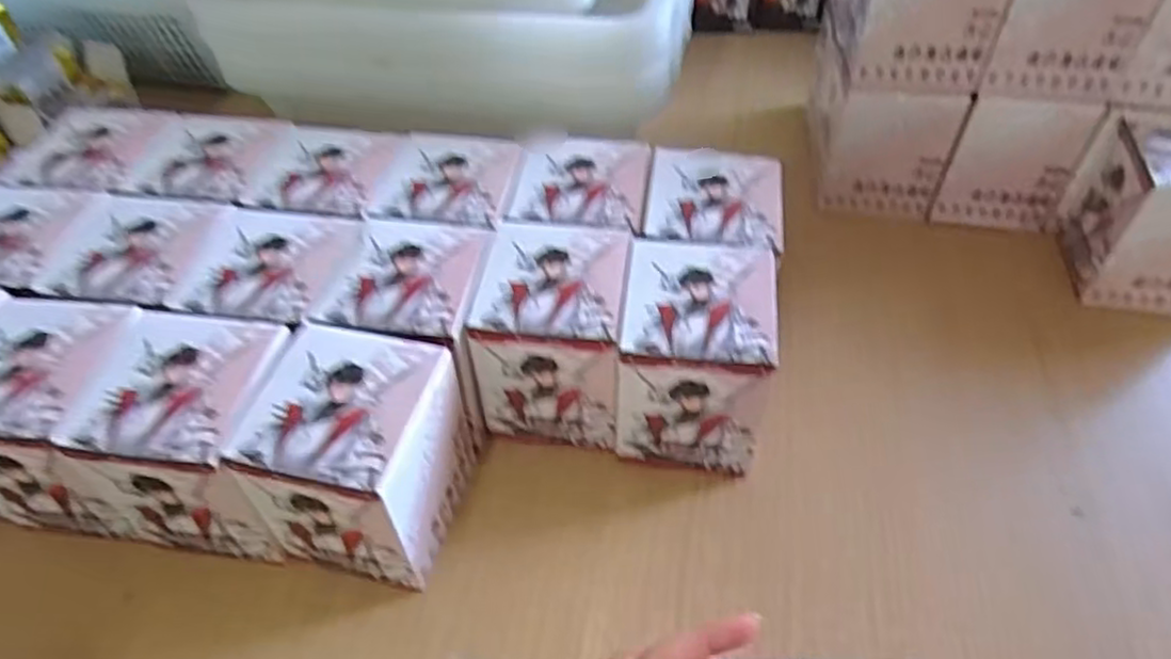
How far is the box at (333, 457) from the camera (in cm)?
40.2
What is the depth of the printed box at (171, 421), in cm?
40.8
